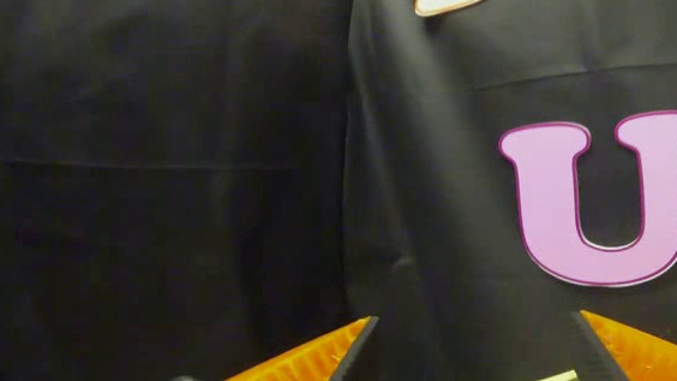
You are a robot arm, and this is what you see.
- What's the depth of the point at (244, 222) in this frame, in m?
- approximately 0.548 m
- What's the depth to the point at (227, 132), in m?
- approximately 0.527 m
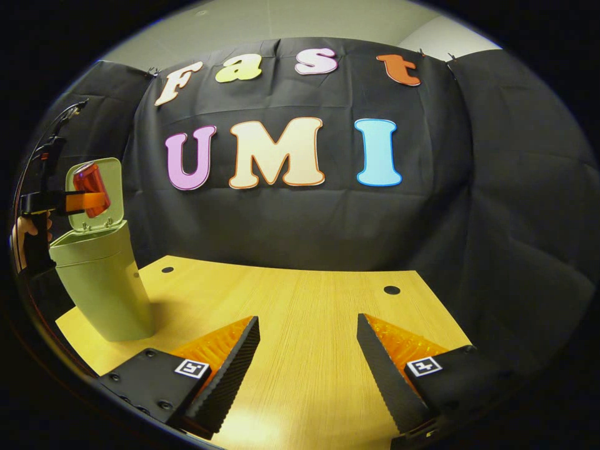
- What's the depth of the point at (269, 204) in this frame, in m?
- approximately 0.686 m
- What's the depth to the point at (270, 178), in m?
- approximately 0.672 m
